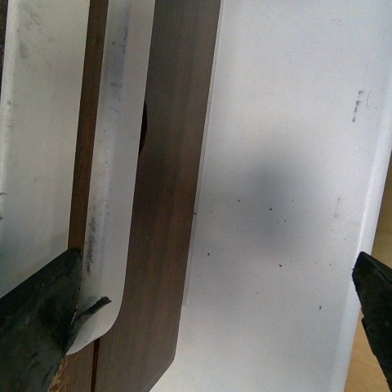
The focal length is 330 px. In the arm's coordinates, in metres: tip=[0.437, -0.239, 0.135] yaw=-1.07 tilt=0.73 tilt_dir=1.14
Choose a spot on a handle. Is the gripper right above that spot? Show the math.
Handle: at (120, 163)
Where the gripper would land: (291, 236)
Offset right in the image: about -0.022 m
Offset up in the image: about 0.028 m
Image right, in the arm's axes = (cos(yaw), sin(yaw)) = (cos(-1.07), sin(-1.07)) = (0.480, -0.877)
Image up, in the arm's axes = (-sin(yaw), cos(yaw)) = (0.877, 0.480)
Move = offset right * image right + offset up * image up = -0.022 * (0.480, -0.877) + 0.028 * (0.877, 0.480) = (0.014, 0.033) m
New position = tip + move = (0.437, -0.239) + (0.014, 0.033) = (0.451, -0.206) m
Distance to move = sqrt(0.014^2 + 0.033^2) = 0.036 m
Lined up (within 0.02 m)? 0.036 >= 0.02, so no
